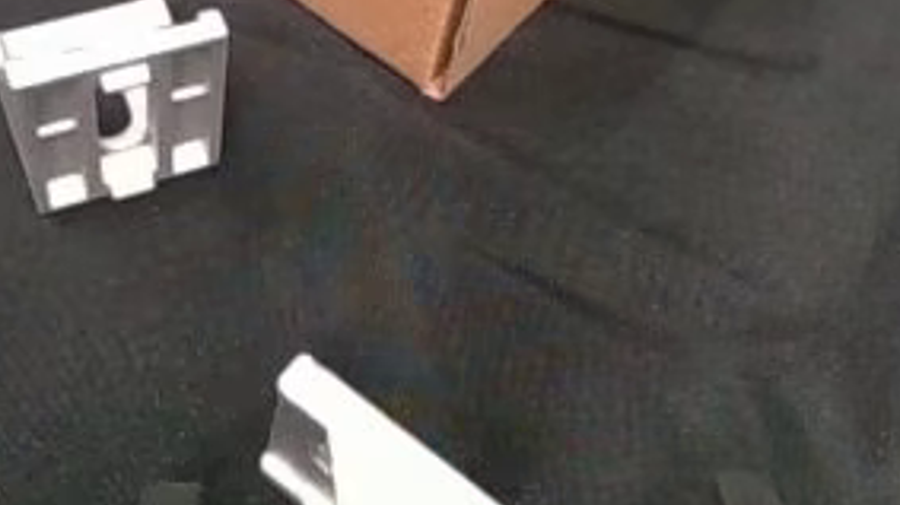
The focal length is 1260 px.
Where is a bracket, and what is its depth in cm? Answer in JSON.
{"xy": [125, 122], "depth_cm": 21.8}
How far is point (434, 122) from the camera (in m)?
0.244
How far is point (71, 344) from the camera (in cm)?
20.8
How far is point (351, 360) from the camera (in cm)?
21.3
